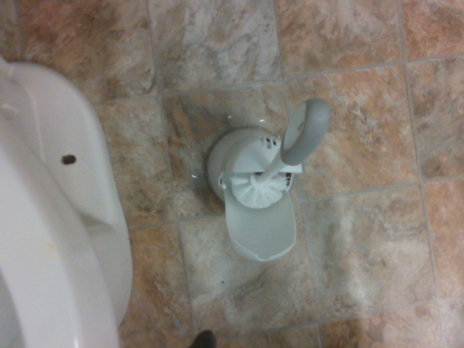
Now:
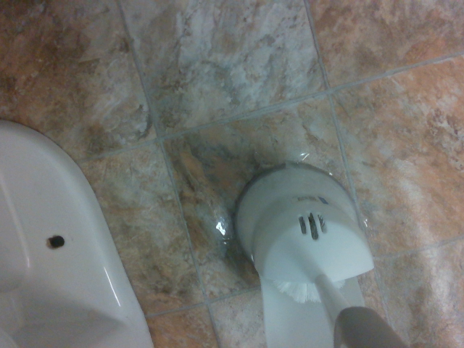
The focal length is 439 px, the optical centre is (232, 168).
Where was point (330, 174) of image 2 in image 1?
[279, 137]
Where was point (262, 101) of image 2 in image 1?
[237, 79]
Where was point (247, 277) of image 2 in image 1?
[210, 205]
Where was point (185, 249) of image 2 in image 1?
[166, 179]
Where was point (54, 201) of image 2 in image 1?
[73, 128]
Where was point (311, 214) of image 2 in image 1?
[267, 137]
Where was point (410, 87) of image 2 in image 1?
[338, 84]
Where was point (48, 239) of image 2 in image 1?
[63, 157]
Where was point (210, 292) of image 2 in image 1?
[181, 213]
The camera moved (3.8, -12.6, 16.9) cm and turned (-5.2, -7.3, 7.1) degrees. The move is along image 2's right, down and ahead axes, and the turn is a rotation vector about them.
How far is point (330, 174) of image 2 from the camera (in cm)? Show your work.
Match in image 1: (279, 137)
Lens distortion: small
With the camera's turn undone = (279, 137) rotated by (5.2, 7.3, -7.1) degrees = (331, 86)
Parallax in y = 86 - 174 = -88 px
Pixels from centre = 86 - 168 = -82 px
Depth = (focal length * move down - pixels from centre * move ahead) / parallax = (439 * (-12.6) - (-82) * 16.9) / (-88) = (-5531.4 - (-1385.8)) / (-88) = -4145.6 / (-88) = 47.1 cm
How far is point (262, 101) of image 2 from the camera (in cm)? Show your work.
Match in image 1: (237, 79)
Lens distortion: small
With the camera's turn undone = (237, 79) rotated by (5.2, 7.3, -7.1) degrees = (280, 32)
Parallax in y = 32 - 101 = -69 px
Pixels from centre = 32 - 168 = -136 px
Depth = (focal length * move down - pixels from centre * move ahead) / parallax = (439 * (-12.6) - (-136) * 16.9) / (-69) = (-5531.4 - (-2298.4)) / (-69) = -3233 / (-69) = 46.9 cm
